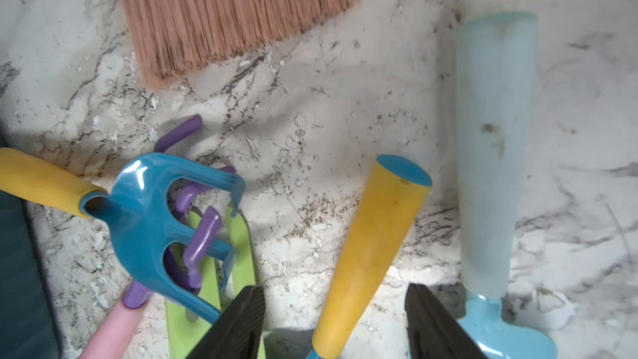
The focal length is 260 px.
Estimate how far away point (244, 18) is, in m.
0.121
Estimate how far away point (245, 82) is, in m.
0.137
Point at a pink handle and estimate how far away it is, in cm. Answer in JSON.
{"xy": [104, 350], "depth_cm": 17.2}
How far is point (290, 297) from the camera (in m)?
0.152
